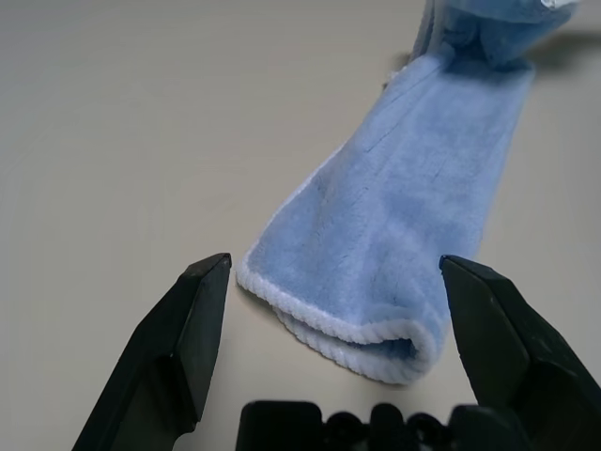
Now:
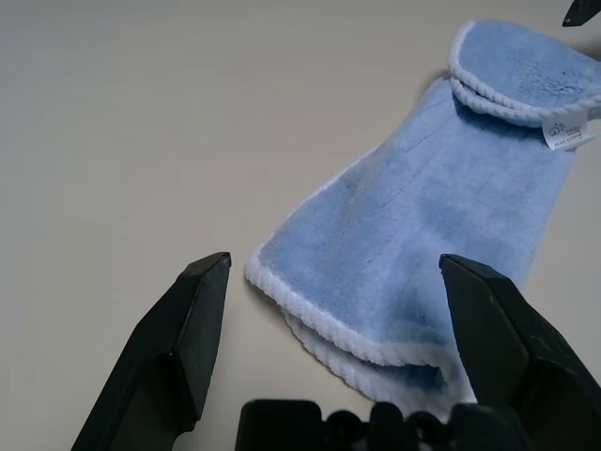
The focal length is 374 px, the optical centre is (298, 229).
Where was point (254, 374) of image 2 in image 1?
[256, 368]
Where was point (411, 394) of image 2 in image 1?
[392, 364]
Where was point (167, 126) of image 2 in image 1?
[142, 147]
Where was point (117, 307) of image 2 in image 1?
[123, 325]
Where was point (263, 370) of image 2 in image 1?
[263, 363]
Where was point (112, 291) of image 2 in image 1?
[116, 312]
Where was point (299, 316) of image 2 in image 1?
[289, 312]
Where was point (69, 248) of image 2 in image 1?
[68, 277]
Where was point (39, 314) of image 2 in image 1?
[52, 341]
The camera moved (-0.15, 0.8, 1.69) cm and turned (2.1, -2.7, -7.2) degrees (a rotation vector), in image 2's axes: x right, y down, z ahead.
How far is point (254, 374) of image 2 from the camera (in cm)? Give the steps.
In image 1: (256, 368)
Lens distortion: small
With the camera's turn undone = (256, 368) rotated by (-2.1, 2.7, 7.2) degrees = (255, 378)
Parallax in y = 378 - 374 = 4 px, too small to triangulate
Depth by eye: about 14.1 cm
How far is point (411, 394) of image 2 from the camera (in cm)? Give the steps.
In image 1: (392, 364)
Lens distortion: small
With the camera's turn undone = (392, 364) rotated by (-2.1, 2.7, 7.2) degrees = (393, 394)
Parallax in x = 393 - 411 = -18 px
Pixels from centre = 393 - 298 = 95 px
Depth = (focal length * move right - pixels from centre * move ahead) / parallax = (374 * (-0.15) - 95 * 1.69) / (-18) = (-56.1 - 160.55) / (-18) = -216.65 / (-18) = 12.0 cm
